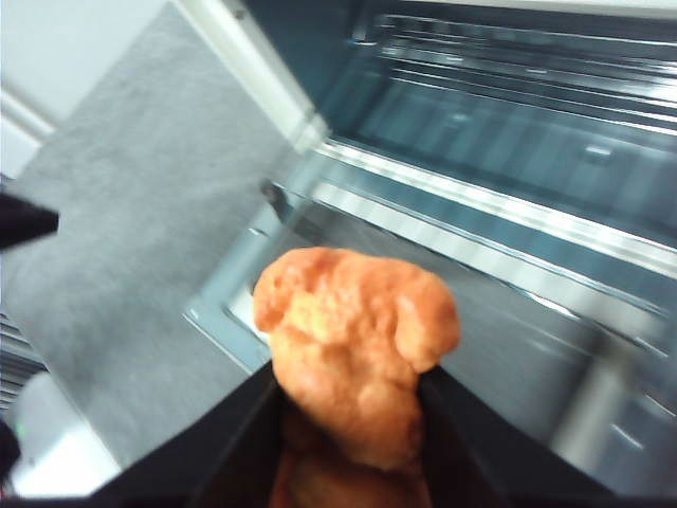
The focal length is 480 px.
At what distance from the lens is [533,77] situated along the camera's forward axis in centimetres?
34.4

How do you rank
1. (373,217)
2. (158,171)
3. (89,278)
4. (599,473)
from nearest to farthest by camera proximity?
1. (599,473)
2. (373,217)
3. (89,278)
4. (158,171)

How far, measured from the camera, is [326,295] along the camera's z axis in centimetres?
9.7

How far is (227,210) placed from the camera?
0.466 m

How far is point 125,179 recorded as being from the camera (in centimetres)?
57.3

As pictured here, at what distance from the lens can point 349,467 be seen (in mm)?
94

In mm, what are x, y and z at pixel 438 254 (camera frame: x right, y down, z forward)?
(66, 1, 343)

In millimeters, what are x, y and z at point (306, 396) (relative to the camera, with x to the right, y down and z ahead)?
(-8, 28, 92)

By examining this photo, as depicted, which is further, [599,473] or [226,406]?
[599,473]

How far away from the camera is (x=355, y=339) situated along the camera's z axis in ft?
0.310

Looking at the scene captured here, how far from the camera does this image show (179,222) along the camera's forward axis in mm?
489

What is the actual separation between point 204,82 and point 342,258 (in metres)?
0.574

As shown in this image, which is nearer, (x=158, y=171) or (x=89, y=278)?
(x=89, y=278)

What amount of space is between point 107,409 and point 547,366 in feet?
1.152

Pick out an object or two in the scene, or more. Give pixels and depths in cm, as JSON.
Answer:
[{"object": "golden-orange bread", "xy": [354, 344], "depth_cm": 9.5}]

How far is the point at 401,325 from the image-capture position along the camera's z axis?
0.094 metres

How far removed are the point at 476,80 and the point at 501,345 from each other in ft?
0.676

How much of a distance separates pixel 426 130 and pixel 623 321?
0.648 ft
